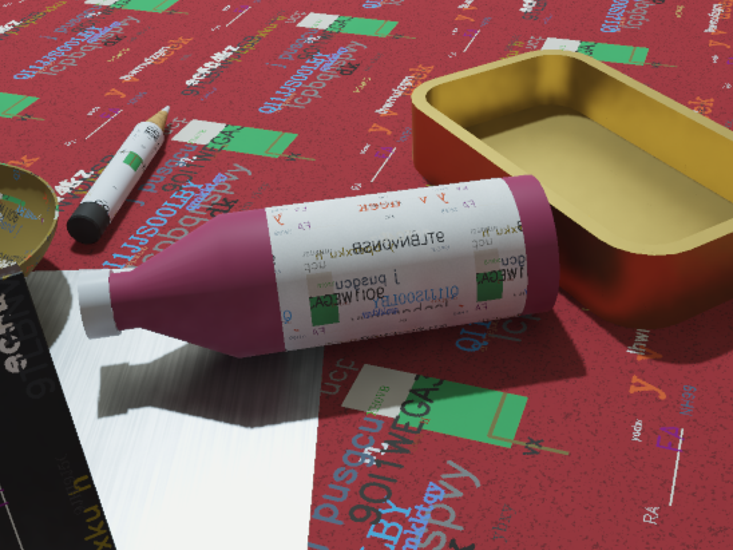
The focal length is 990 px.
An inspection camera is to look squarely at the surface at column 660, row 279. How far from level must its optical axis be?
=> About 0 degrees.
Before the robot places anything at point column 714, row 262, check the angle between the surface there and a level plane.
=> About 90 degrees.
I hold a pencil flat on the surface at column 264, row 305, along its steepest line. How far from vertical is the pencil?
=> About 17 degrees.
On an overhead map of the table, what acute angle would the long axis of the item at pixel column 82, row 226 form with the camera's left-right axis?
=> About 81 degrees.
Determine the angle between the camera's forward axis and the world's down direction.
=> About 54 degrees.
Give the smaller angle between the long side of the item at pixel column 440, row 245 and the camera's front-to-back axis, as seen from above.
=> About 83 degrees.
